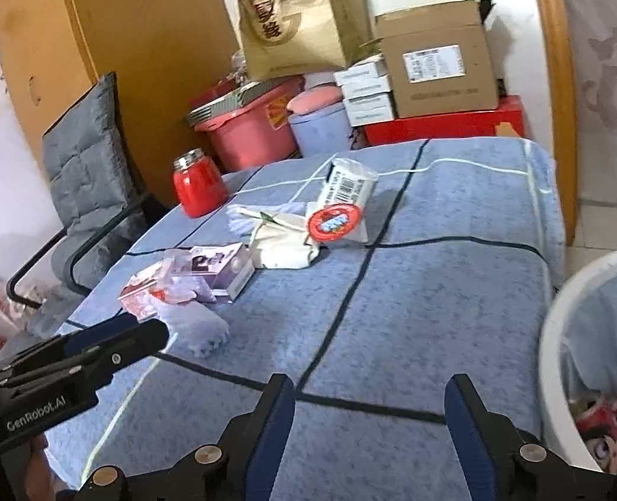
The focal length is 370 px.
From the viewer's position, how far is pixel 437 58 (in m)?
0.71

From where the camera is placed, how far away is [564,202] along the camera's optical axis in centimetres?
87.8

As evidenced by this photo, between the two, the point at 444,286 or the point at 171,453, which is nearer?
the point at 171,453

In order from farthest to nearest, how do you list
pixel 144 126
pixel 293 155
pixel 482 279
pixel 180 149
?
pixel 293 155
pixel 180 149
pixel 144 126
pixel 482 279

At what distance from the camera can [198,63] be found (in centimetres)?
100.5

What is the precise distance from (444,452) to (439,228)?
208 millimetres

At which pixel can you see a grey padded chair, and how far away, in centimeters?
(84, 179), 72.8 centimeters

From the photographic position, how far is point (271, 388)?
10.3cm

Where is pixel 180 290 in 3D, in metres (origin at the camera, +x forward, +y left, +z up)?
(0.337, 0.124, -0.036)

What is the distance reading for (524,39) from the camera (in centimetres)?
69.4

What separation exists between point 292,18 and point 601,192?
118.6cm

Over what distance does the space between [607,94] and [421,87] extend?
0.70m

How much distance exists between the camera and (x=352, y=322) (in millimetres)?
261

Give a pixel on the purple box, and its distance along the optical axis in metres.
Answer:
(218,268), 0.332 metres

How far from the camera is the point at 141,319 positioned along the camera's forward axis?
38.3 centimetres

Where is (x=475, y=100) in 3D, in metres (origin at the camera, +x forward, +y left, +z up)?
(0.728, -0.368, 0.357)

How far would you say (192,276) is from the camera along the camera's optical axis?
34.2 centimetres

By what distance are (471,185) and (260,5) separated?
2.330 ft

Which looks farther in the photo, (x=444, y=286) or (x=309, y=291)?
(x=309, y=291)
